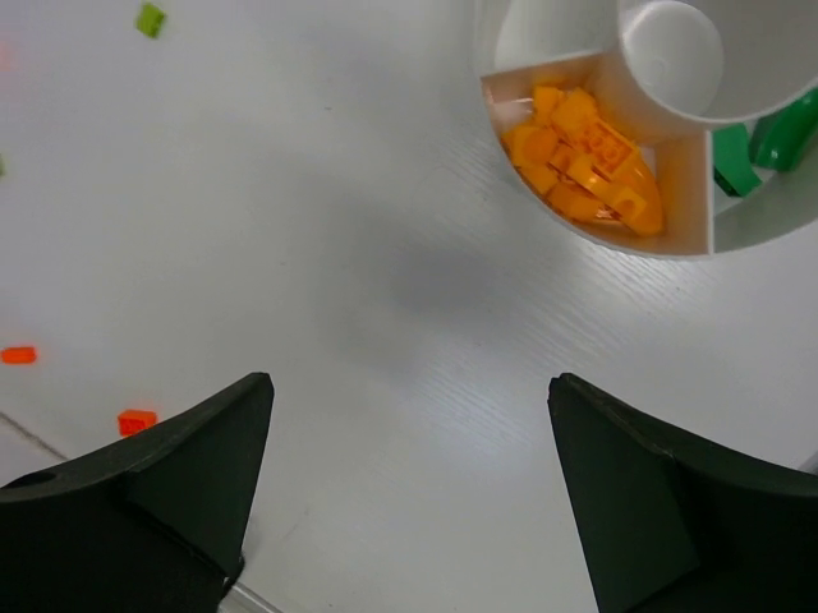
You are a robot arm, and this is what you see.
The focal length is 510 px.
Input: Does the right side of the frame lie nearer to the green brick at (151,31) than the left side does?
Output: No.
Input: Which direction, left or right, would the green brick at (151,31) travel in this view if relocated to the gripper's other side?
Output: Right.
